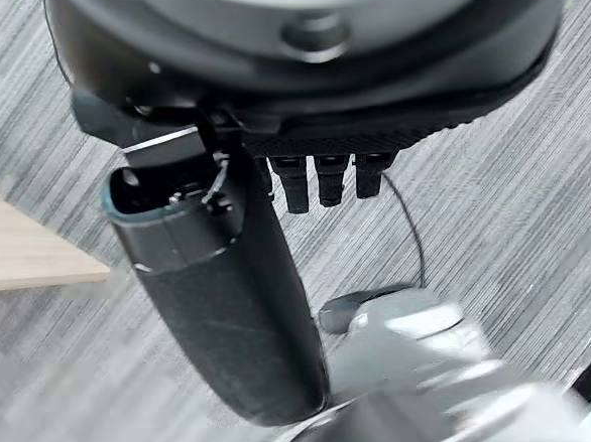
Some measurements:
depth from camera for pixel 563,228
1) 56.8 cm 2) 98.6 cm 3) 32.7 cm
1)
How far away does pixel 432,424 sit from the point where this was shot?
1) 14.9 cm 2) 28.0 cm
1)
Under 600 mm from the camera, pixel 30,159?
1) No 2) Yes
1)
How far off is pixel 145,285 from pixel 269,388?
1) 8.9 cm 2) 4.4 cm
2)
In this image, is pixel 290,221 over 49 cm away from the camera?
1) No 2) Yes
2)
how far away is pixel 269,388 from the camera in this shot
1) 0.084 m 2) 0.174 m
1)
